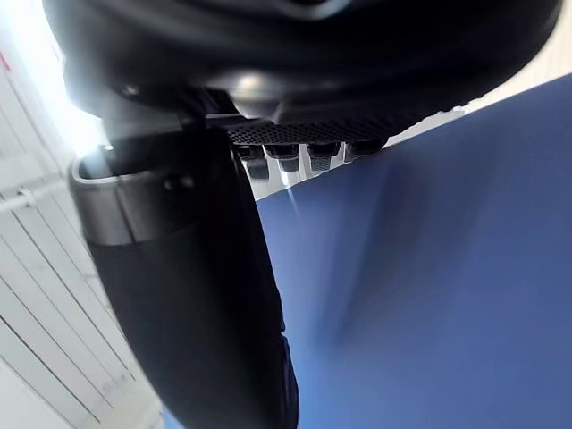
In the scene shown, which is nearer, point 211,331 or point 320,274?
point 211,331

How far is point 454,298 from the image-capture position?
99 mm

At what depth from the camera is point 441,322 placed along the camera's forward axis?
0.329 feet

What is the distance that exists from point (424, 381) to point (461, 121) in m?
0.102

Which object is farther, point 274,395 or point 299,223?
point 299,223

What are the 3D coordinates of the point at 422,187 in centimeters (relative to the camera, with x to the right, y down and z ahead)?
(5.3, -1.3, 11.1)

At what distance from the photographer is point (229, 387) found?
64 mm

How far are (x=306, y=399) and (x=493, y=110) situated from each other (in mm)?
145

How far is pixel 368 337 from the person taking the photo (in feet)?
0.373

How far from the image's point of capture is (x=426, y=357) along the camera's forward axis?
0.331 ft

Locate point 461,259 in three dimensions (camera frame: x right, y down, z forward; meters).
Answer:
(0.063, 0.016, 0.100)

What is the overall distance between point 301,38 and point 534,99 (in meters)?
0.102

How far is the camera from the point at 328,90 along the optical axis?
0.156ft

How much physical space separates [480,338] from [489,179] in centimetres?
5.7

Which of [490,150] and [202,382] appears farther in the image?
[490,150]

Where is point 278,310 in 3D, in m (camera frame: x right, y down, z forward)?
(-0.004, 0.026, 0.075)

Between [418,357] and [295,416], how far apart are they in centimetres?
5.1

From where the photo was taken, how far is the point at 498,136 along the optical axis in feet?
0.327

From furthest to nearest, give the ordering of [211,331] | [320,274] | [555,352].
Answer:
[320,274] > [555,352] > [211,331]

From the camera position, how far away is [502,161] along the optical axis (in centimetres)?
9.8

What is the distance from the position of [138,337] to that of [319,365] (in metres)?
0.090

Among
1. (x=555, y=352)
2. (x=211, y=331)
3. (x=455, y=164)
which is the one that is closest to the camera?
(x=211, y=331)

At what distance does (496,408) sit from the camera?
0.087m
